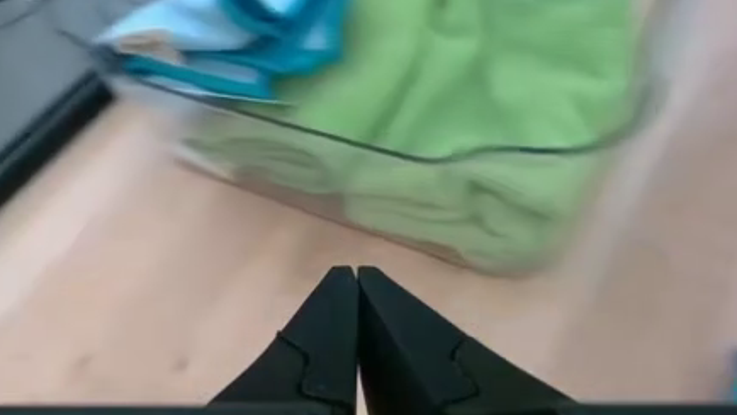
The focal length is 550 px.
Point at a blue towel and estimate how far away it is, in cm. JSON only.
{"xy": [247, 22], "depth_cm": 24.3}
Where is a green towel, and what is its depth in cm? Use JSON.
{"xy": [484, 65], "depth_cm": 27.5}
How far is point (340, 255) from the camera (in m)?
0.272
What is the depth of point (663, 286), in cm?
23.1
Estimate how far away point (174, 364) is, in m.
0.260
